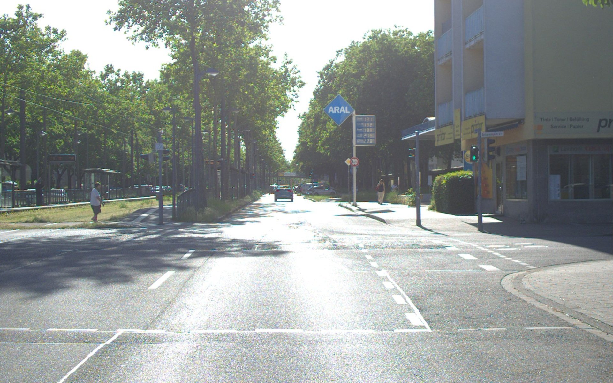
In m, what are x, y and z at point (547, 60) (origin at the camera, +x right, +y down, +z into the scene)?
(8.62, -4.49, 38.83)

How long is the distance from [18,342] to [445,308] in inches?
207

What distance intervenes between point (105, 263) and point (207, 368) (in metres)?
11.6

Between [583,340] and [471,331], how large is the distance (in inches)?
47.7

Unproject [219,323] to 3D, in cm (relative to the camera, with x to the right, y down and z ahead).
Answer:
(-91, 145, 1170)

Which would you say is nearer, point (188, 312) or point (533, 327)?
point (533, 327)

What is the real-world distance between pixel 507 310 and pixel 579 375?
14.1 ft

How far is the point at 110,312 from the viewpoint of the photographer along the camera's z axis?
41.3 ft

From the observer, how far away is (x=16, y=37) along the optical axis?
6011cm

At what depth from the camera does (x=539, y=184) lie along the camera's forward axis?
40499mm

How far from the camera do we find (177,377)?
28.3 feet

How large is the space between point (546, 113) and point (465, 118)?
23.2ft

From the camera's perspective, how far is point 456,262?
2051 centimetres

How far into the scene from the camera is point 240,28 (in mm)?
47503

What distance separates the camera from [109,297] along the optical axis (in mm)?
14225

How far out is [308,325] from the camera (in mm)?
11646

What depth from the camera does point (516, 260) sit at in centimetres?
2119

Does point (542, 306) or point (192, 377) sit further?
point (542, 306)

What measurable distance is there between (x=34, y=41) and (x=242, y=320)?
174ft

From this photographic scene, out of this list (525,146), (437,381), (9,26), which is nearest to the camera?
(437,381)

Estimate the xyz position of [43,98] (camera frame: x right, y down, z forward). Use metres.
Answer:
(-17.43, -5.91, 73.05)

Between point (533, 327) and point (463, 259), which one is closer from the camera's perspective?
point (533, 327)

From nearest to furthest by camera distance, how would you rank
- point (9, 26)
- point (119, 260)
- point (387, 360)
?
point (387, 360) → point (119, 260) → point (9, 26)
